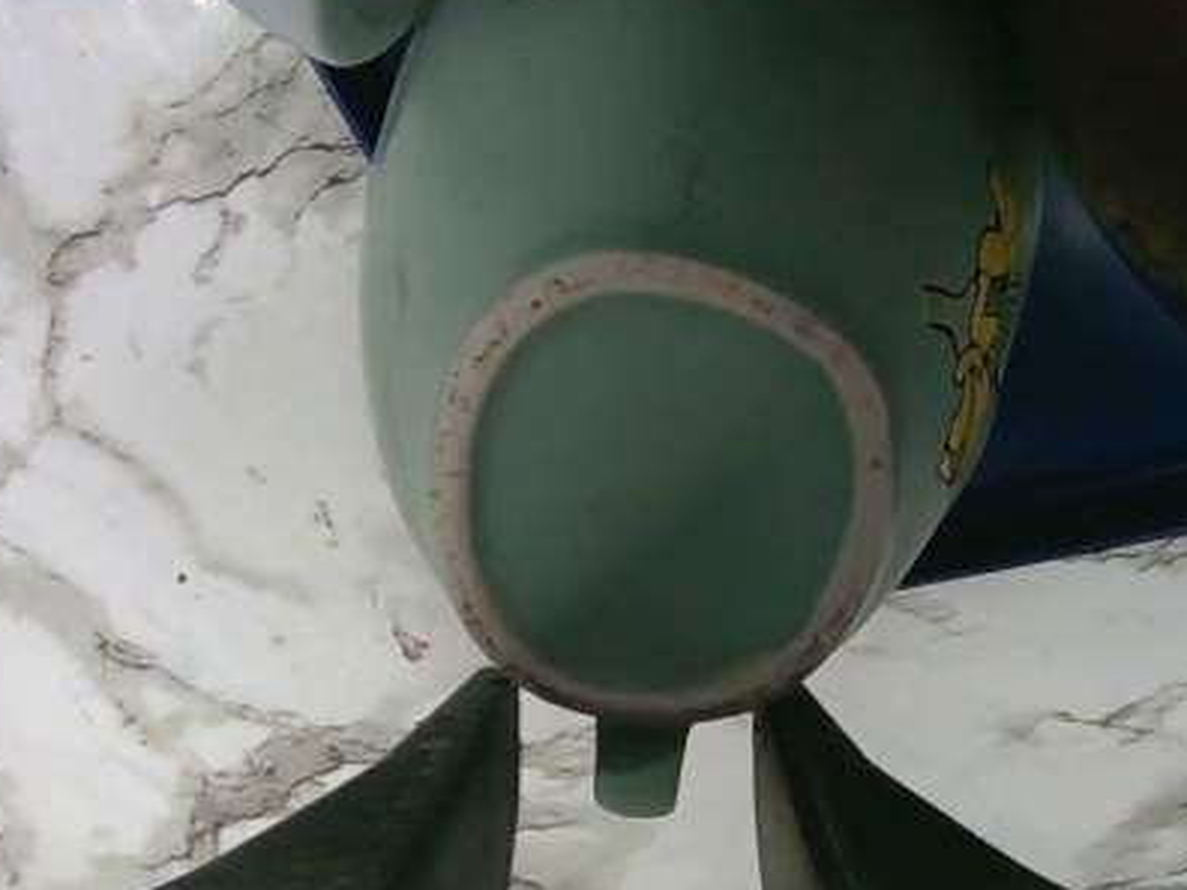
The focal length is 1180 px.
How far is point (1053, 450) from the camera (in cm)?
16.9
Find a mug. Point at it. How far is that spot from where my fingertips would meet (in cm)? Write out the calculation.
Where the fingertips would meet: pixel (634, 698), depth: about 14.9 cm
Mug: pixel (696, 244), depth: about 9.8 cm
Forward = object depth - fingertip depth = 9.8 - 14.9 = -5.1 cm
Right of the fingertips: about 0.7 cm
Down from the fingertips: about -4.4 cm
Distance = sqrt(forward^2 + right^2 + down^2) = sqrt((-5.1)^2 + 0.7^2 + (-4.4)^2) = 6.8 cm
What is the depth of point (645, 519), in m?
0.108
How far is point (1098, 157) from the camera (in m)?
0.094
